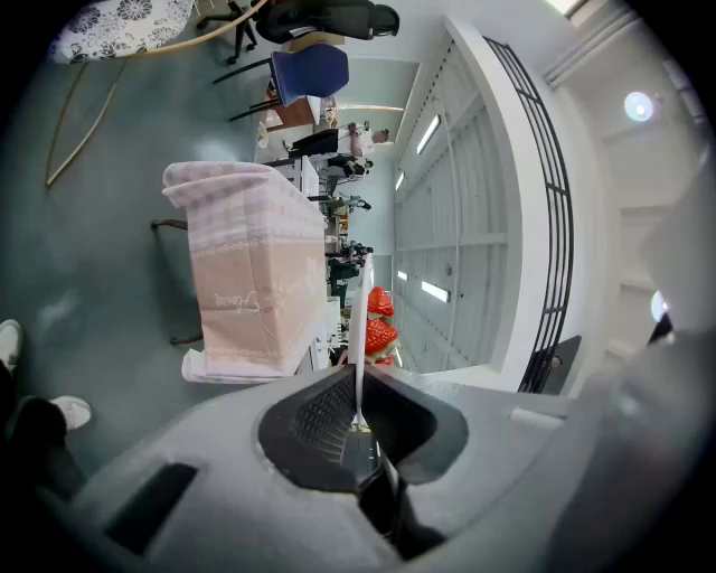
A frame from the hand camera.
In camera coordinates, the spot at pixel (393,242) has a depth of 203.3 in.
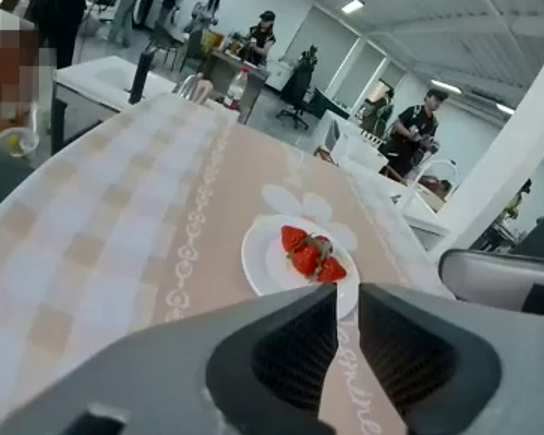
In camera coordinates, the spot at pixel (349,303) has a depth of 10.5 in.
